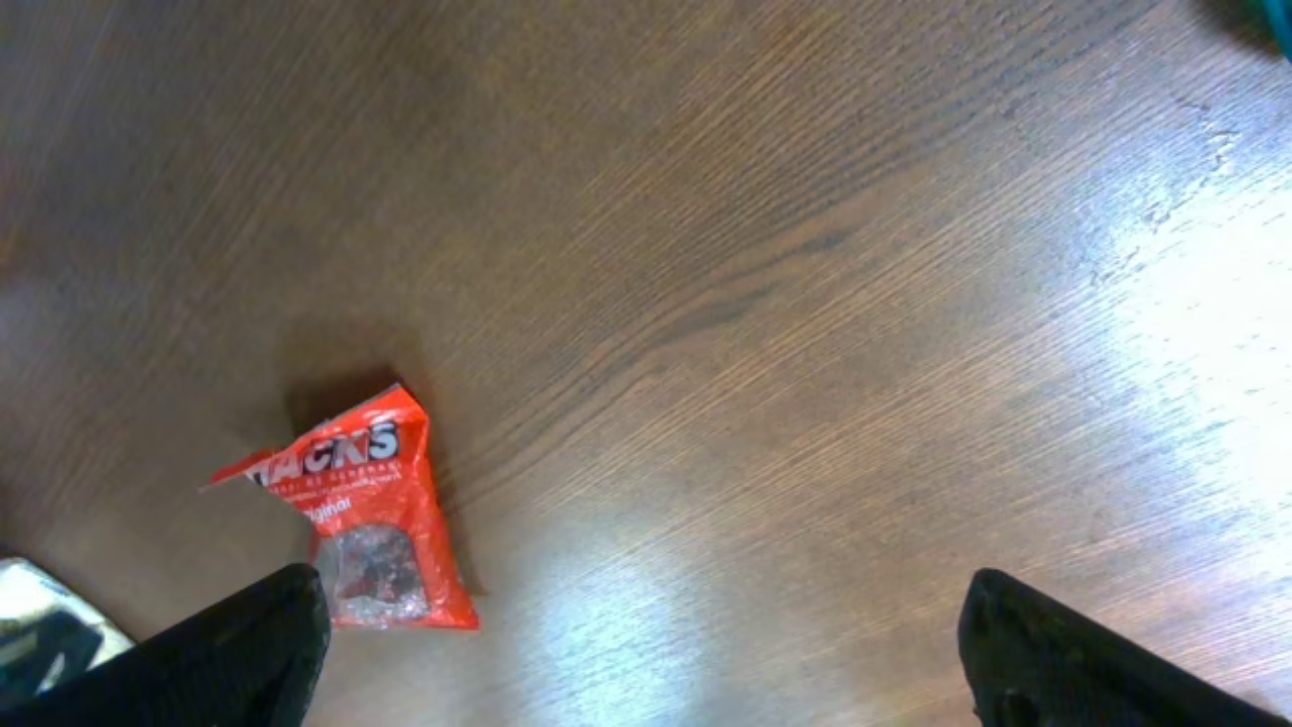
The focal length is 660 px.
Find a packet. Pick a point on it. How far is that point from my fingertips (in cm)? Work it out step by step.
Where the fingertips would meet: at (638, 601), depth ≈ 9.5 cm
Packet: at (352, 471), depth ≈ 33.7 cm
Forward = object depth − fingertip depth = 33.7 − 9.5 = 24.2 cm
Right of the fingertips ≈ -14.9 cm
Down from the fingertips ≈ 2.2 cm
Total distance = √(forward² + right² + down²) = √(24.2² + (-14.9)² + 2.2²) = 28.5 cm
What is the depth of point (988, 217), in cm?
24.5
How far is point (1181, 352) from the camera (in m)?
0.251
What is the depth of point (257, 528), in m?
0.411
